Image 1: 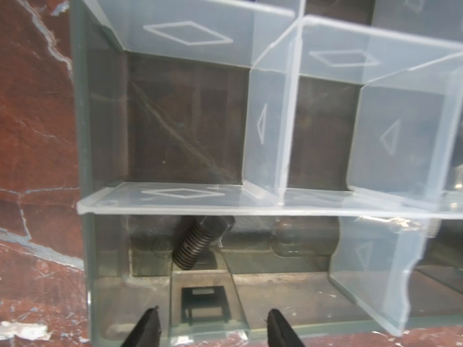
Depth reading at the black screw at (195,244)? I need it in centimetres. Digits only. 12.6
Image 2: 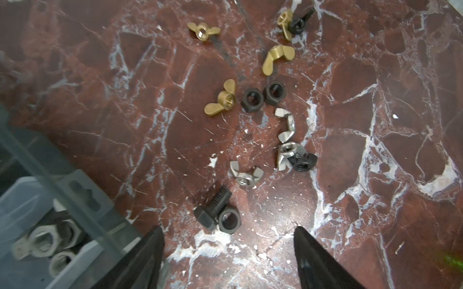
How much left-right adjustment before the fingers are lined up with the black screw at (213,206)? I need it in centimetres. left 1.6
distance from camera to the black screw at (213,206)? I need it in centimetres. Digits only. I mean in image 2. 16.2
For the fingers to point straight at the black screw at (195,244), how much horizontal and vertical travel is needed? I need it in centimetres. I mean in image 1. left 1.1 and up 0.8
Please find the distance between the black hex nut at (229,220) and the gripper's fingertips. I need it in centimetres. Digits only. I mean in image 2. 8.0
